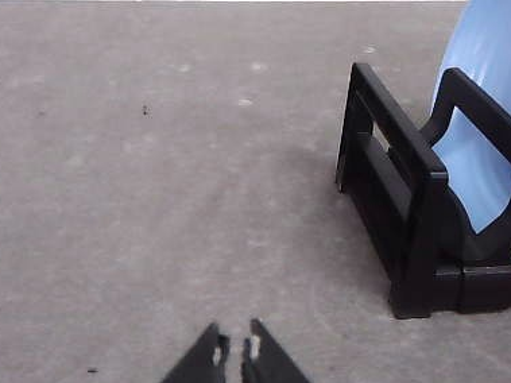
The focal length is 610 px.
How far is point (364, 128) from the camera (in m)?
0.354
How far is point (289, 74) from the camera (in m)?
0.525
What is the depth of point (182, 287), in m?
0.301
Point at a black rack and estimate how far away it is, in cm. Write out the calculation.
Location: (446, 267)
Edge pixels: (484, 93), (499, 309)
Apparent size = sqrt((499 - 484)**2 + (309 - 93)**2) = 217 px
True size ~ 10.5 cm
Distance from the camera = focal length * true size / apparent size = 610 * 10.5 / 217 = 29.5 cm
